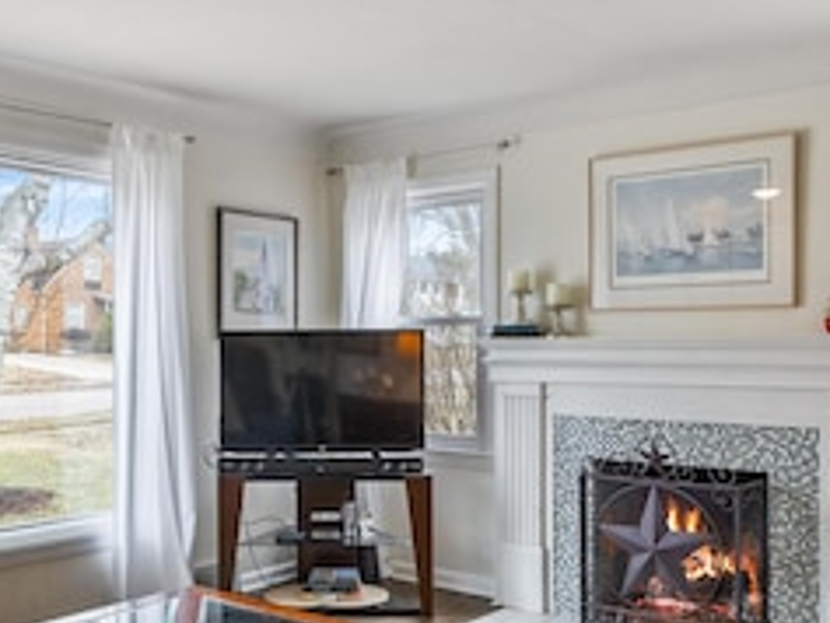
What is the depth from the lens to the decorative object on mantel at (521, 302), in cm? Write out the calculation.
Opposite edges: (520, 268), (519, 337)
Actual span across the line of sight ≈ 32.0 cm
Apparent span = sqrt((520 - 519)^2 + (337 - 268)^2) = 69 px
Focal length ≈ 1020 px
Depth = focal length * actual span / apparent span = 1020 * 32.0 / 69 = 473.0 cm
